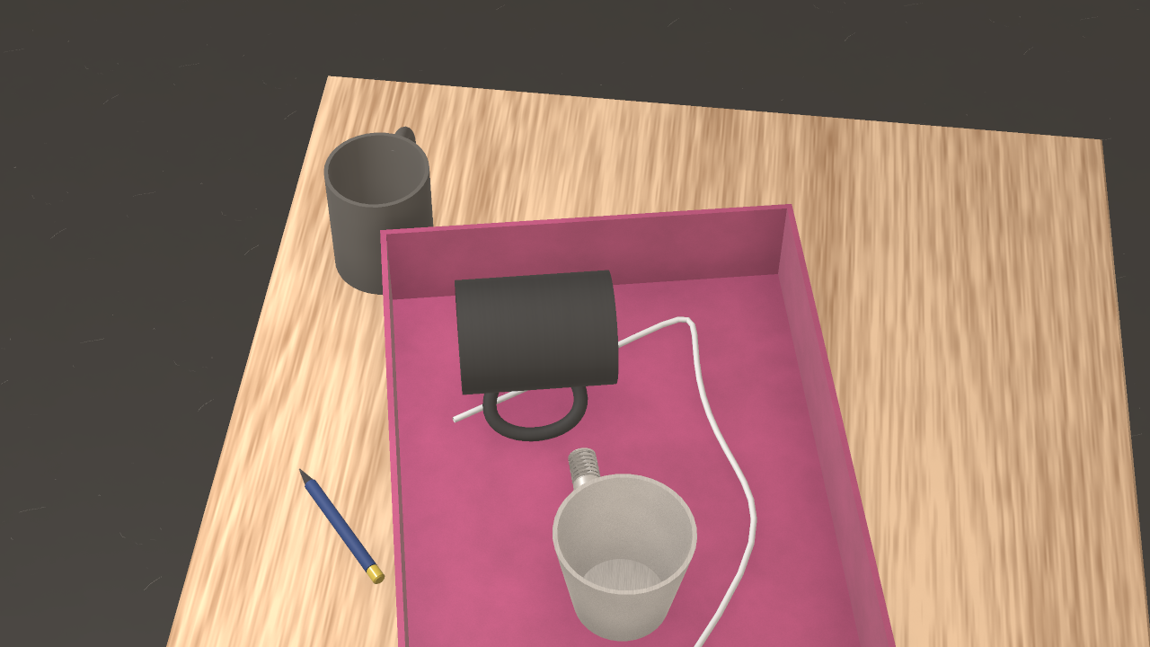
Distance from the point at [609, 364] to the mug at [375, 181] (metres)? Around 0.26 m.
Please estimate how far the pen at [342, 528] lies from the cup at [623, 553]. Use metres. ~0.19 m
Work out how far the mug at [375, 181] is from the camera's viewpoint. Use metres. About 1.45 m.
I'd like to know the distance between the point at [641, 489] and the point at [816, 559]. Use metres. Approximately 0.14 m.
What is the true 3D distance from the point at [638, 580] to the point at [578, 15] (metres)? About 1.41 m apart.
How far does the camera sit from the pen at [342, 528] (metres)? It's roughly 1.29 m from the lens.
